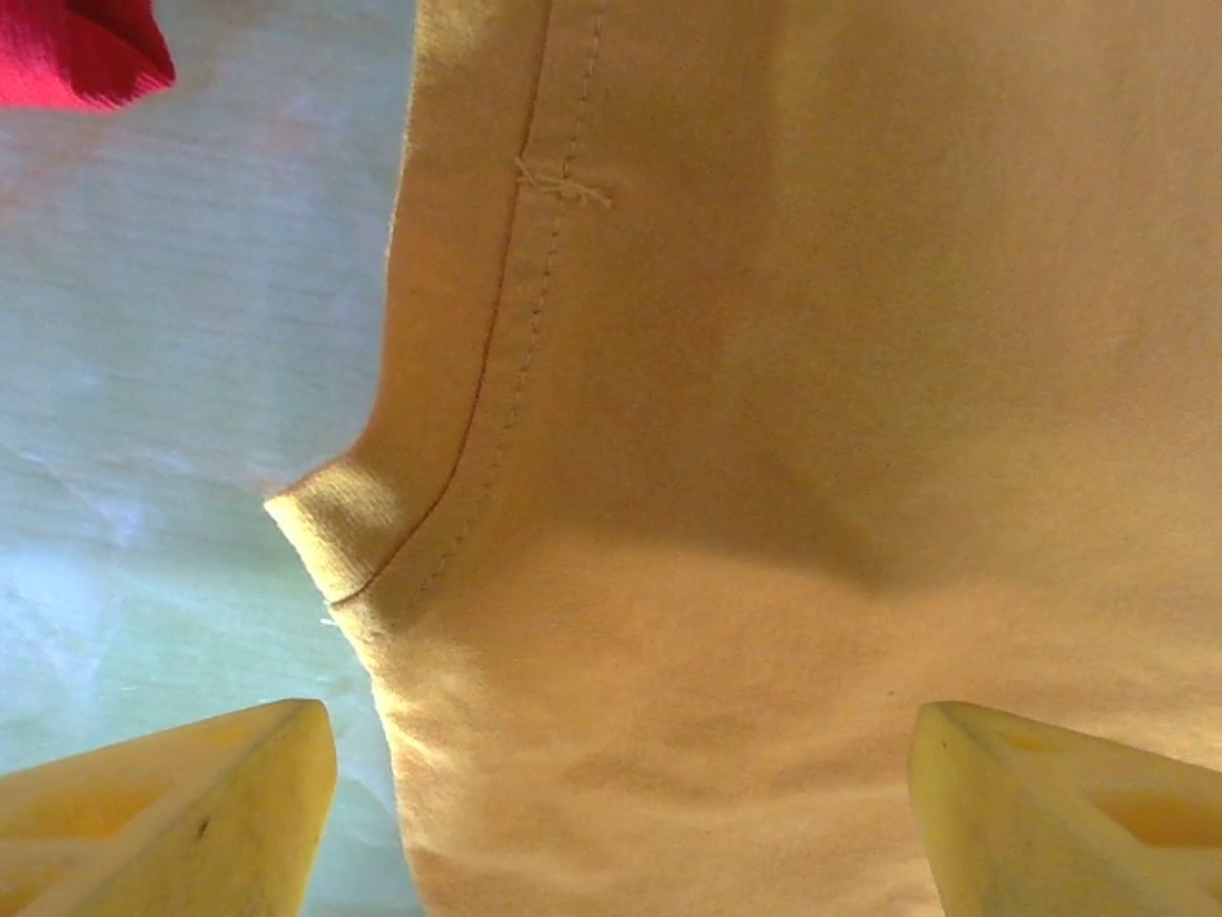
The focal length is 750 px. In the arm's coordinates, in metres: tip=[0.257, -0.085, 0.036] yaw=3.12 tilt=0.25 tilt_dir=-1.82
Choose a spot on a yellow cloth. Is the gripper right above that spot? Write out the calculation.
Yellow cloth: pixel (802, 478)
Going straight down, the gripper lands at: (611, 604)
Error right in the image ≈ 0.029 m
Error up in the image ≈ 0.022 m
Image right, in the arm's axes = (cos(yaw), sin(yaw)) = (cos(3.12), sin(3.12)) = (-1.000, 0.022)
Image up, in the arm's axes = (-sin(yaw), cos(yaw)) = (-0.022, -1.000)
Move = error right × image right + error up × image up = 0.029 × (-1.000, 0.022) + 0.022 × (-0.022, -1.000) = (-0.029, -0.021) m
New position = tip + move = (0.257, -0.085) + (-0.029, -0.021) = (0.228, -0.106) m
Length of the move = √((-0.029)² + (-0.021)²) = 0.036 m
Lined up (within 0.02 m)? 0.036 ≥ 0.02, so no
